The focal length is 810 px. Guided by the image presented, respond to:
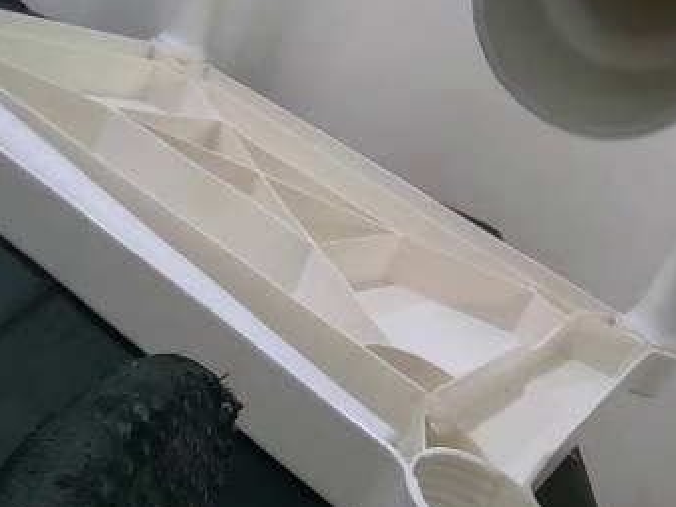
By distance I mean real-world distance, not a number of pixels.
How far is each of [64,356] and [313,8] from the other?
0.57 m

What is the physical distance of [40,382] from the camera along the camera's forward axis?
11.58 inches

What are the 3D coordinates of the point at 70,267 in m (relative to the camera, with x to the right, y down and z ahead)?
(-0.112, 0.007, 0.354)

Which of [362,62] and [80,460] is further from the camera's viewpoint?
[362,62]

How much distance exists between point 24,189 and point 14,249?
2.6cm

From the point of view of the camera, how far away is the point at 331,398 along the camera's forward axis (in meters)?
0.30

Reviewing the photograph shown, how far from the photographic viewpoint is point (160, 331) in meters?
0.33

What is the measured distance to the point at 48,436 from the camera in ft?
0.24

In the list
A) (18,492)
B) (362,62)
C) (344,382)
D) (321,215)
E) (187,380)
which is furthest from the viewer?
(362,62)

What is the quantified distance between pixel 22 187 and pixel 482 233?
12.37 inches

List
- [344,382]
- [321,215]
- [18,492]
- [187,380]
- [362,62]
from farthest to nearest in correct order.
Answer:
[362,62] → [321,215] → [344,382] → [187,380] → [18,492]

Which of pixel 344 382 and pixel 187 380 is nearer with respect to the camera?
pixel 187 380

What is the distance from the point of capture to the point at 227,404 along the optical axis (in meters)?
0.10

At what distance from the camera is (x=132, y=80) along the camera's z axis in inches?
26.24

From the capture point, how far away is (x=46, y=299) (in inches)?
13.45

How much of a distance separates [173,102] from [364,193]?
17.9 centimetres

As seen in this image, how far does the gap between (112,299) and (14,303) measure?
0.04 meters

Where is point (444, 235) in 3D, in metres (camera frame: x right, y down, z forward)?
(0.078, -0.013, 0.592)

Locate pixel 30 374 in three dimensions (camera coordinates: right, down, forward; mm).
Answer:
(-109, 44, 297)

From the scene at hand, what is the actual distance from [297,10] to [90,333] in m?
0.55

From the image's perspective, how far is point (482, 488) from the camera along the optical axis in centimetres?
28.3

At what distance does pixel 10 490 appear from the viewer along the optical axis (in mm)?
66
